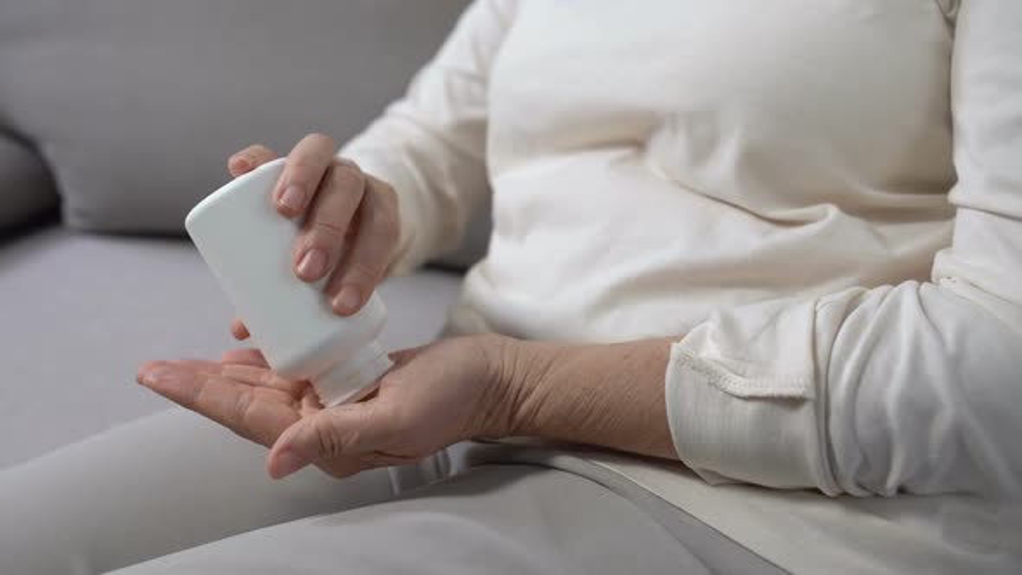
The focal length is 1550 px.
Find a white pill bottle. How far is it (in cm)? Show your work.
Location: (283, 295)
Edges: (213, 193), (362, 397)
Span in the image = √((362 − 213)² + (397 − 193)²) = 253 px
Physical span ≈ 11.4 cm
Depth = focal length × physical span ÷ span in the image = 1550 × 11.4 ÷ 253 = 69.8 cm
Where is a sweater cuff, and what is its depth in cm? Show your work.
Location: (749, 399)
Edges: (730, 312), (769, 485)
Span in the image = √((769 − 730)² + (485 − 312)²) = 177 px
Physical span ≈ 7.9 cm
Depth = focal length × physical span ÷ span in the image = 1550 × 7.9 ÷ 177 = 69.2 cm
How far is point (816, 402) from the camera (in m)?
0.680
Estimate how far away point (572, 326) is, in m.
0.792
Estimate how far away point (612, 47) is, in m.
0.808
